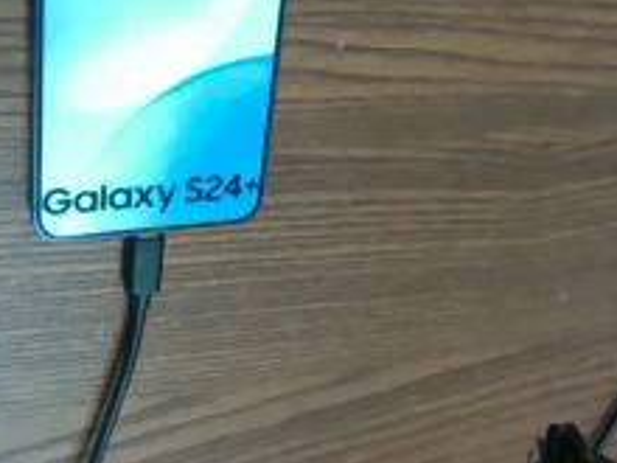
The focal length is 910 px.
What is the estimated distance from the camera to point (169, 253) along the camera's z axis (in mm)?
303

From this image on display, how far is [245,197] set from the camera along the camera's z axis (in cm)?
29.6

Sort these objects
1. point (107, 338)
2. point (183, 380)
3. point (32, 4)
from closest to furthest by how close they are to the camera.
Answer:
point (32, 4) < point (107, 338) < point (183, 380)

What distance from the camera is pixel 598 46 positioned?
34.9 centimetres

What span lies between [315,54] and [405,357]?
0.138 meters

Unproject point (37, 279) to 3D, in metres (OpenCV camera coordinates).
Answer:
(-0.086, 0.016, 0.284)

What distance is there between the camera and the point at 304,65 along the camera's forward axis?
0.967 ft

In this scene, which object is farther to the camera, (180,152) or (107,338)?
(107,338)

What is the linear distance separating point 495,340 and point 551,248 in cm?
4.4

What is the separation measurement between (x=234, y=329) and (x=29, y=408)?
0.253 ft

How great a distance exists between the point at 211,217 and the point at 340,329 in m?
0.084

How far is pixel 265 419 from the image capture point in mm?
358

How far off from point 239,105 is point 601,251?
186 mm

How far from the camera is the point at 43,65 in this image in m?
0.245

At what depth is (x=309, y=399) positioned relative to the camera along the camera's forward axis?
1.196 feet

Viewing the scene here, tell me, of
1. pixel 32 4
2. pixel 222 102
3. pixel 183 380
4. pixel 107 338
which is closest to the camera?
pixel 32 4

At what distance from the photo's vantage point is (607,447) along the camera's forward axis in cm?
46.6

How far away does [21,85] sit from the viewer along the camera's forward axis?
25.2 cm

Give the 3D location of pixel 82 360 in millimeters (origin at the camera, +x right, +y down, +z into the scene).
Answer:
(-77, 44, 307)

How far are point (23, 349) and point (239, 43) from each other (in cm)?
12.2

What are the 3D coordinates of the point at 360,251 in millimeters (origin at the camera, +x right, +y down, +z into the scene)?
(17, 7, 341)

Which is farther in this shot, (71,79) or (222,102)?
(222,102)
